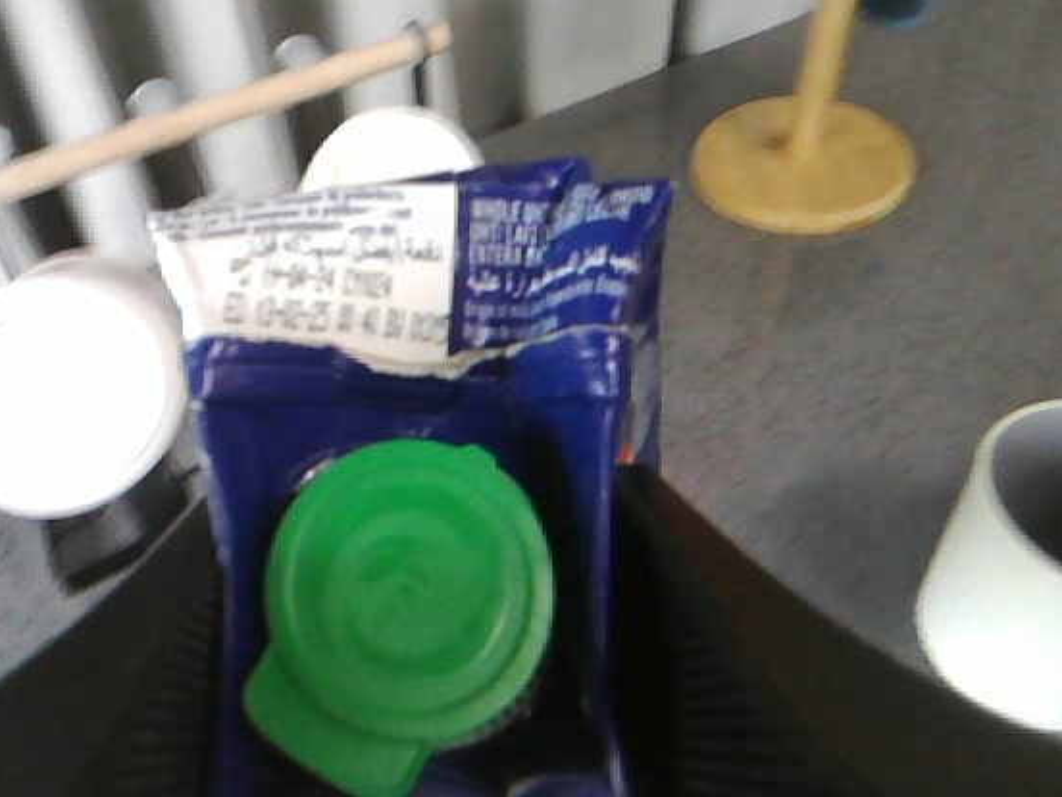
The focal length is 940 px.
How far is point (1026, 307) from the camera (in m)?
0.51
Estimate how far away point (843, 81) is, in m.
0.68
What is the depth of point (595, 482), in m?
0.10
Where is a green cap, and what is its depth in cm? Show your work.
Position in the image: (408, 570)
Edges: (266, 593), (545, 644)
Size in the image = √((545 - 266)² + (644 - 593)²) = 284 px
Actual size ≈ 2.6 cm
Depth = focal length · actual size / size in the image = 940 · 2.6 / 284 = 8.6 cm
